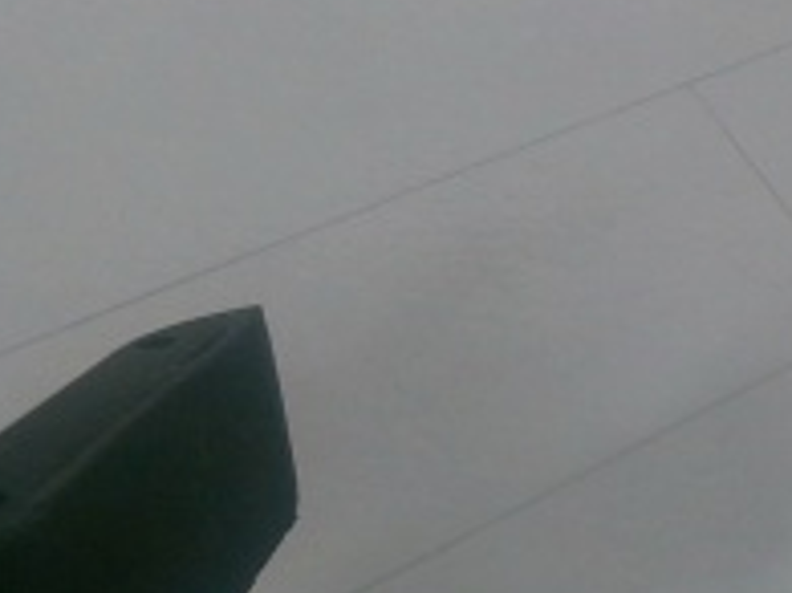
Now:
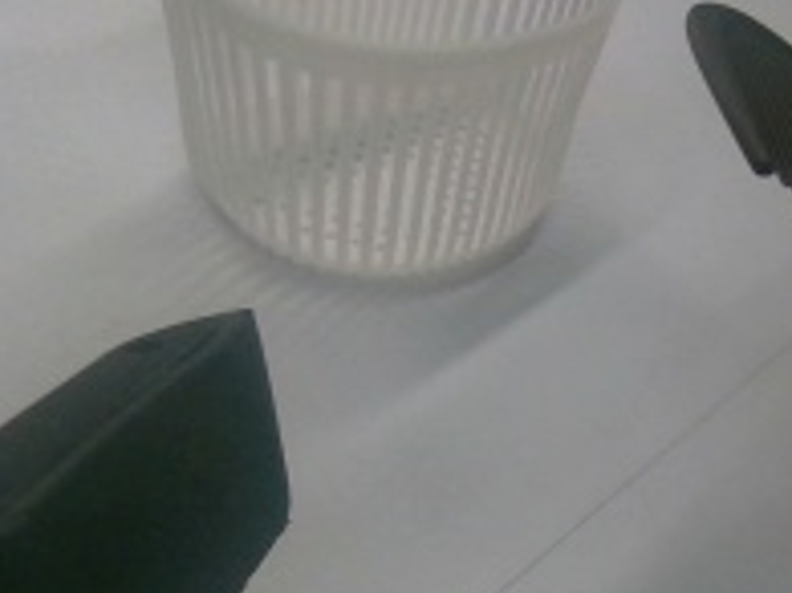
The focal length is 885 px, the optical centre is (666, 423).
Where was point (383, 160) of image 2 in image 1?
out of view
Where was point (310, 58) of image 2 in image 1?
out of view
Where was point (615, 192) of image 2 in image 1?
out of view
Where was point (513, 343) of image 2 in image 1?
out of view
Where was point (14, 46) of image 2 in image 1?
out of view
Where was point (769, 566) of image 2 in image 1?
out of view
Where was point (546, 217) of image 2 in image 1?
out of view
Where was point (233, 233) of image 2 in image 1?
out of view
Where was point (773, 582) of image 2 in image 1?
out of view
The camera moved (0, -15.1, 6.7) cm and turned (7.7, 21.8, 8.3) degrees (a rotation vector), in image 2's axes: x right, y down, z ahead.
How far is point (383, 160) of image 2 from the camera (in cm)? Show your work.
Same point in image 1: out of view, so can't triangulate
Depth by eye ≈ 24.3 cm
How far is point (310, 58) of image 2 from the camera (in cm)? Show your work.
Same point in image 1: out of view, so can't triangulate
Depth by eye ≈ 21.1 cm
